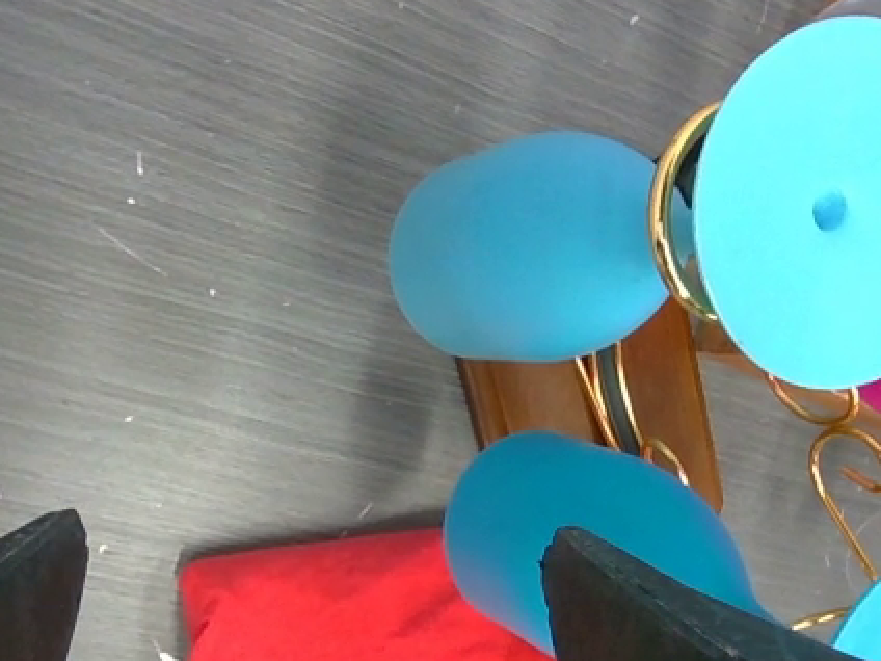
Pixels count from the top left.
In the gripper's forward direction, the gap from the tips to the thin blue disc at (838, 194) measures 6.8 cm.
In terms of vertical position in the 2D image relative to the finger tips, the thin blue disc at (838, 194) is further up.
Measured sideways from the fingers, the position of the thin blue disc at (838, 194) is 11.1 cm right.
